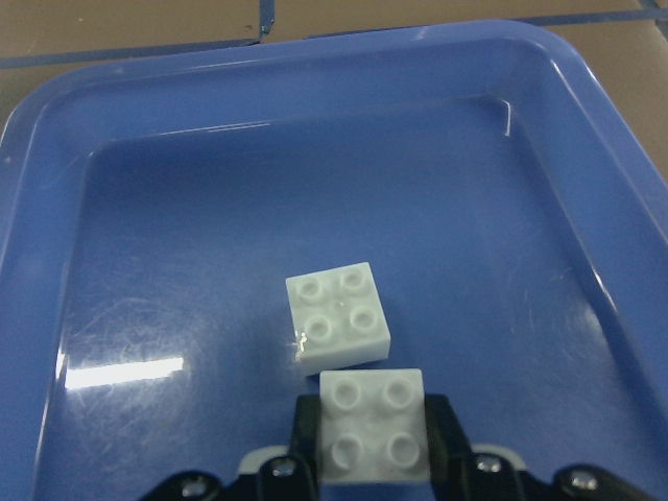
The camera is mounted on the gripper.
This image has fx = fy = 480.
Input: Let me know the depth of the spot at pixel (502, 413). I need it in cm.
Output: Roughly 17.0 centimetres.
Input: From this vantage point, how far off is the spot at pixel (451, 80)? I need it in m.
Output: Roughly 0.252 metres.
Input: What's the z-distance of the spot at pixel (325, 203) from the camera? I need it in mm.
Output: Roughly 224 millimetres.
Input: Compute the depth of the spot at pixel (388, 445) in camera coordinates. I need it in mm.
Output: Roughly 138 millimetres.
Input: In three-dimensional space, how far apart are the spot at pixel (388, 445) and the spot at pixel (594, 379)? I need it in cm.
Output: Roughly 8.8 centimetres.
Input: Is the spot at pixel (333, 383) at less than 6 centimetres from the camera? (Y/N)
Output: N.
